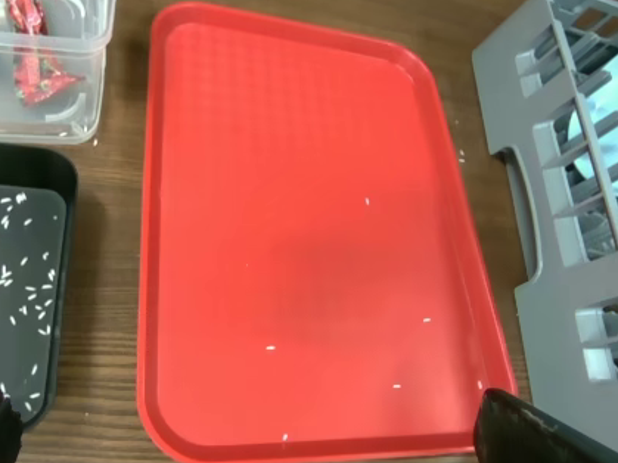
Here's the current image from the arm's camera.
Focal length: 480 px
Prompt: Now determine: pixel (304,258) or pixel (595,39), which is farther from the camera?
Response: Pixel (595,39).

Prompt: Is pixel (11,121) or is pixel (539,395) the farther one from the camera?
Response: Pixel (539,395).

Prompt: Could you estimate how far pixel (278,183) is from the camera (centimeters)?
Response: 41.6 centimetres.

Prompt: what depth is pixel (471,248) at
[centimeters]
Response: 45.4 centimetres.

